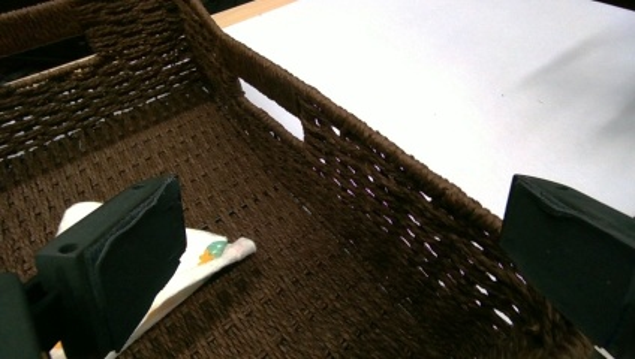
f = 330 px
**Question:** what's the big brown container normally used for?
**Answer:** Storing or carrying things

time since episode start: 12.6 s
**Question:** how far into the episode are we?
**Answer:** 12.6 s

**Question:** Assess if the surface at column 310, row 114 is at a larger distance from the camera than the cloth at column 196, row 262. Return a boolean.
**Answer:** False

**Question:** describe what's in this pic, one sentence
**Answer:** A gripper's two dark pads are over a brown woven basket with a white printed cloth inside, and the basket sits by a white surface.

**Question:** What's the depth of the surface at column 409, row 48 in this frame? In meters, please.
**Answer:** 0.415 meters.

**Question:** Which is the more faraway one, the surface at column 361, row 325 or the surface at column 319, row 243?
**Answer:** The surface at column 319, row 243.

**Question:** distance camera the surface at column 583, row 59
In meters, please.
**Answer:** 0.392 meters.

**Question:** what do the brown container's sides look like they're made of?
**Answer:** Woven cord or natural fiber

